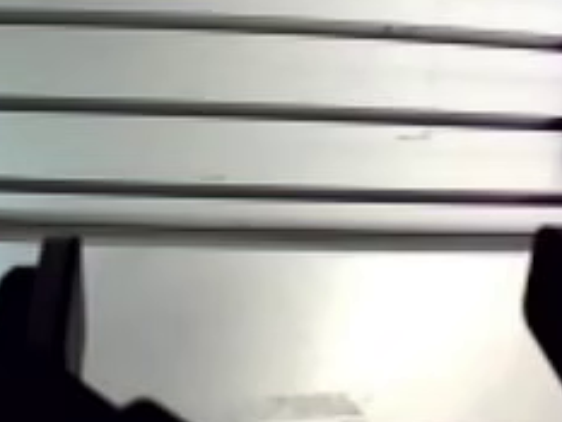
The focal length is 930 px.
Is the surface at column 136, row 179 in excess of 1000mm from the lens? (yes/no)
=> no
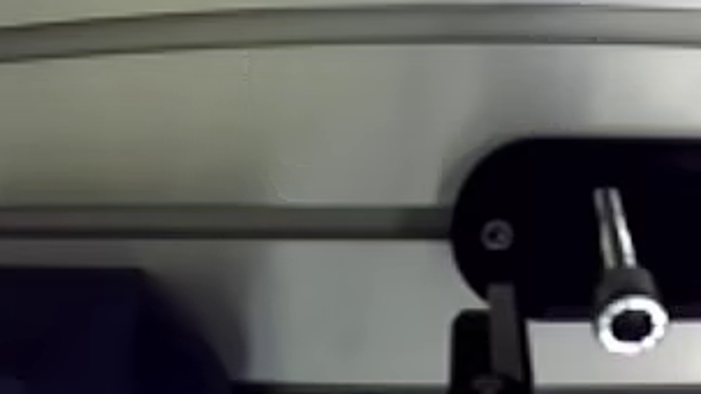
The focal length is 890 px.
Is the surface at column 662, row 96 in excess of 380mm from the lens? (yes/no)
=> no
